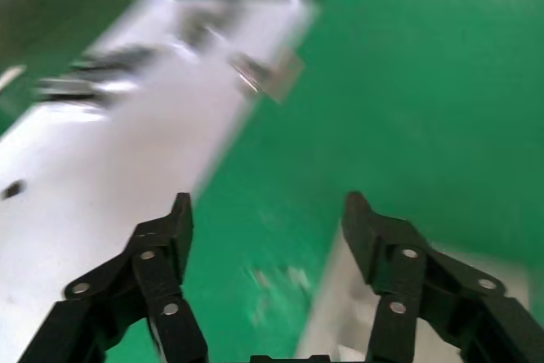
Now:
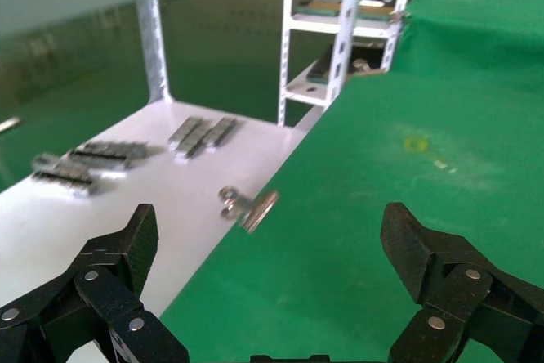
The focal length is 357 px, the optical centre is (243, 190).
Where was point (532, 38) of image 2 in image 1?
out of view
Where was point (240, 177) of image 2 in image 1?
[255, 58]
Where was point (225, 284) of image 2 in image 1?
[256, 153]
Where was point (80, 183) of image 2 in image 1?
[92, 98]
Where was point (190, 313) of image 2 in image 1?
[225, 188]
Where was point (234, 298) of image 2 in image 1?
[269, 165]
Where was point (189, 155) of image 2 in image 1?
[195, 48]
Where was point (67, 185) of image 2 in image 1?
[79, 103]
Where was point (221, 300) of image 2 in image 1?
[256, 170]
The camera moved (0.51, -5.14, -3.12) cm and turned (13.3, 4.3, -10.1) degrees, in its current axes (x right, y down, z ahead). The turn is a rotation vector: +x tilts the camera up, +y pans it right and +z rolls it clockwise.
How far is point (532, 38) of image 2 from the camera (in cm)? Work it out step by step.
In image 1: out of view, so can't triangulate
Estimated depth: about 108.1 cm
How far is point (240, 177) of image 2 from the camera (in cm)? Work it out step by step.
In image 1: (255, 58)
Lens distortion: small
With the camera's turn undone = (255, 58) rotated by (-13.3, -4.3, 10.1) degrees = (243, 148)
Shift in y = 148 - 177 = -29 px
Pixels from centre = 148 - 190 = -42 px
Depth = (focal length * move down - pixels from centre * move ahead) / shift = (357 * (-5.14) - (-42) * (-3.12)) / (-29) = (-1834.98 - 131.04) / (-29) = -1966.02 / (-29) = 67.8 cm
